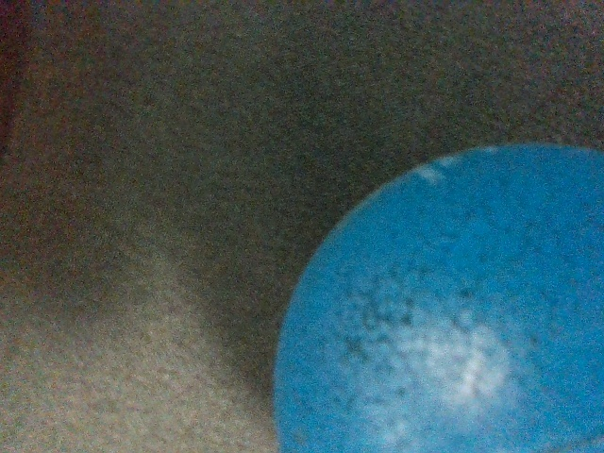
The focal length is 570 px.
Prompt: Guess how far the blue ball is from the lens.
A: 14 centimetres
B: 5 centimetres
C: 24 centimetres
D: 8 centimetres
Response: B

